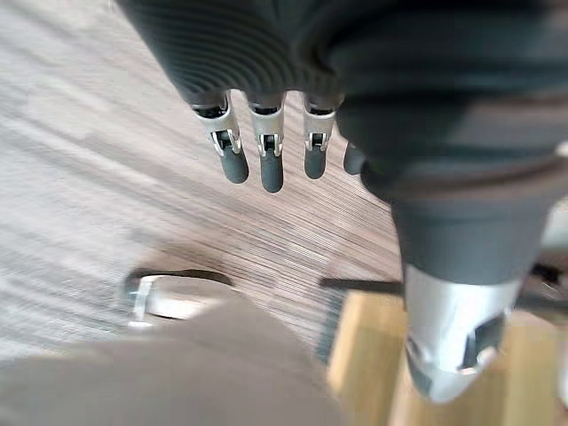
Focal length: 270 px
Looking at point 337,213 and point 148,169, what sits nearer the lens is point 148,169.
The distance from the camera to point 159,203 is 50.8 cm.
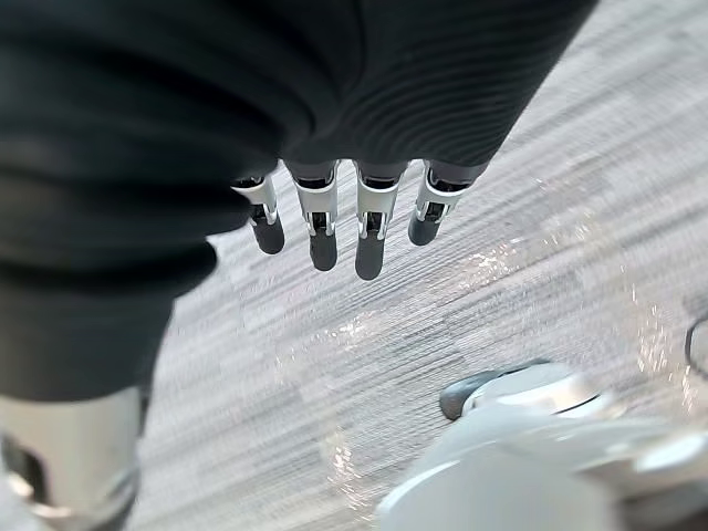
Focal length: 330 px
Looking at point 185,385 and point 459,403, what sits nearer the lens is point 459,403.
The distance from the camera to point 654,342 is 45.2 cm.
